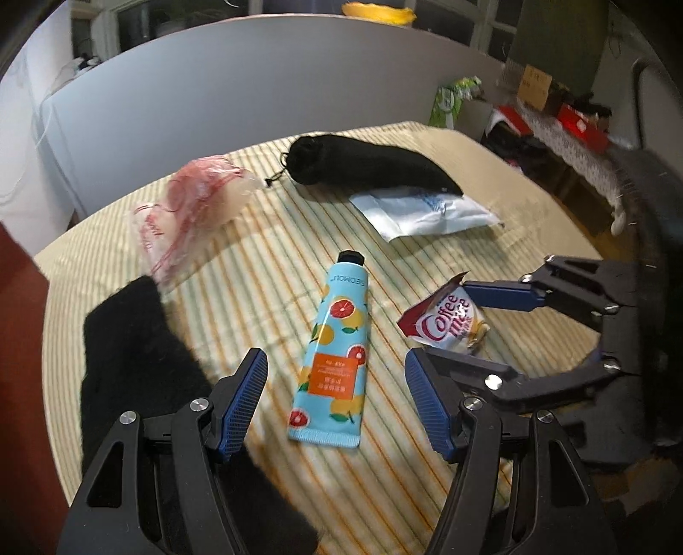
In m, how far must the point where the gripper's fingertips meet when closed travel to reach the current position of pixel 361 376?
0.018

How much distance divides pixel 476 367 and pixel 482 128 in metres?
0.963

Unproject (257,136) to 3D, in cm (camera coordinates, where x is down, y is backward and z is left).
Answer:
(-36.5, -56.0, 19.4)

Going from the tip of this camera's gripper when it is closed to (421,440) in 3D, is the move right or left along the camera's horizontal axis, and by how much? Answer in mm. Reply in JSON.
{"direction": "right", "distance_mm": 45}

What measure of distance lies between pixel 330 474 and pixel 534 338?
0.549 ft

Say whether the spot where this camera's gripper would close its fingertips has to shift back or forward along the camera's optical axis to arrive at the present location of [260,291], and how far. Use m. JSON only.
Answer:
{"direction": "forward", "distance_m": 0.032}

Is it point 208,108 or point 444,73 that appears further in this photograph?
point 444,73

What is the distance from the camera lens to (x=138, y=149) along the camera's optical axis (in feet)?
1.357

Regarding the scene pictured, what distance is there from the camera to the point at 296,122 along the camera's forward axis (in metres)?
0.576

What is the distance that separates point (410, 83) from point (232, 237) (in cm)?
75.5

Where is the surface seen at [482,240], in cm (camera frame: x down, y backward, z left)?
(-3.9, -20.4, -12.7)

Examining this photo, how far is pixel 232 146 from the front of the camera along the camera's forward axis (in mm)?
546

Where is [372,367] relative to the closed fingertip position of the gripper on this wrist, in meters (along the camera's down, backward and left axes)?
(0.011, -0.009, -0.020)

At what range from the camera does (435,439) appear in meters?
0.073

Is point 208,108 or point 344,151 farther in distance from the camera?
point 208,108

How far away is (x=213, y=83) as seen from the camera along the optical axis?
39.7 centimetres

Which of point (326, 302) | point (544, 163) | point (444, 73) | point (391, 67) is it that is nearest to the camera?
point (326, 302)

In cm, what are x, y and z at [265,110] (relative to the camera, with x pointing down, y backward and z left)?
(-41.3, -51.1, 16.8)

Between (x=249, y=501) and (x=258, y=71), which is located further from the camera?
(x=258, y=71)

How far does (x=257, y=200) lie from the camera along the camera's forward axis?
0.695 feet

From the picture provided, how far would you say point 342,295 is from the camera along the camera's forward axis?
14.2 cm

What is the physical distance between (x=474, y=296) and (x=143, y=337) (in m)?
0.196

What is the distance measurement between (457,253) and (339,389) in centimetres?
13.5

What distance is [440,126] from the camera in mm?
720

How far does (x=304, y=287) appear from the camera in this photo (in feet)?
0.543

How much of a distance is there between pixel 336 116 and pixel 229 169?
1.947 feet

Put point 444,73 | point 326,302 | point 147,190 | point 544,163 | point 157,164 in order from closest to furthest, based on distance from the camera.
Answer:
1. point 326,302
2. point 147,190
3. point 157,164
4. point 444,73
5. point 544,163
